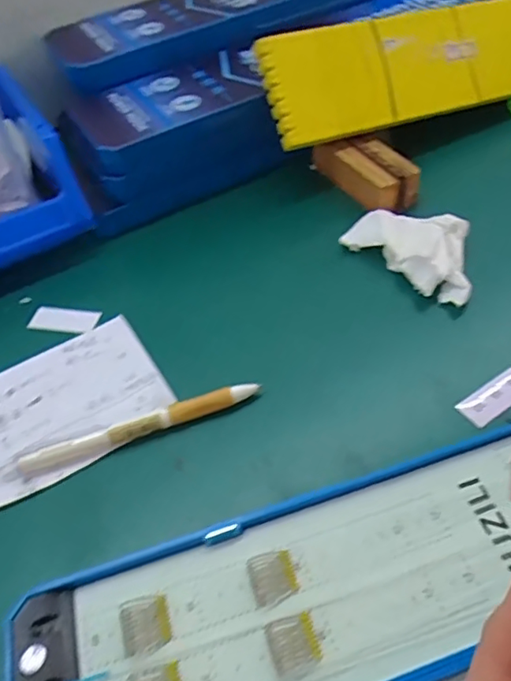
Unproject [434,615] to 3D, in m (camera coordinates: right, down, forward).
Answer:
(0.078, 0.120, 0.245)

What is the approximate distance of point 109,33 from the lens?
1.580 ft

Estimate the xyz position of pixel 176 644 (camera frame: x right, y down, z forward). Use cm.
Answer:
(-3.4, 13.2, 24.9)

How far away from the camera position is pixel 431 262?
0.367 m

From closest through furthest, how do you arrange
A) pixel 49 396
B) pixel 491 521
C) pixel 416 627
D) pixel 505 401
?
pixel 416 627 < pixel 491 521 < pixel 505 401 < pixel 49 396

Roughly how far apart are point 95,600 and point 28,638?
30 mm

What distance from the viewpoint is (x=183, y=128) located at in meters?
0.409

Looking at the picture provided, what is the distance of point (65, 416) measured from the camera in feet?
1.113

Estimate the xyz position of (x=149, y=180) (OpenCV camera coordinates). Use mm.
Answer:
(-79, -121, 425)

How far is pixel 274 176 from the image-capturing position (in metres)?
0.452

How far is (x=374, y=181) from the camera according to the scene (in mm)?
419

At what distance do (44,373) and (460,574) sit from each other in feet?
0.872

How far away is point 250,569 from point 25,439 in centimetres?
15.4

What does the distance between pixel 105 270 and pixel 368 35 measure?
0.968 ft

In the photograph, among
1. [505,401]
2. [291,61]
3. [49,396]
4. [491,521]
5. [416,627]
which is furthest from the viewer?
[291,61]

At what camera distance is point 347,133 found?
44.2 centimetres

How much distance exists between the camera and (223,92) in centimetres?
44.2

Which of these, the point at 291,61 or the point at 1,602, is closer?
the point at 1,602

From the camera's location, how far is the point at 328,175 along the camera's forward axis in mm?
471

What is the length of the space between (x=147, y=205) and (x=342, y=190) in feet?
0.513

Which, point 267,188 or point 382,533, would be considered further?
point 267,188

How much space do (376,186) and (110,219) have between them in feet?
0.667

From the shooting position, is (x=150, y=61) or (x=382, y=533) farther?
(x=150, y=61)
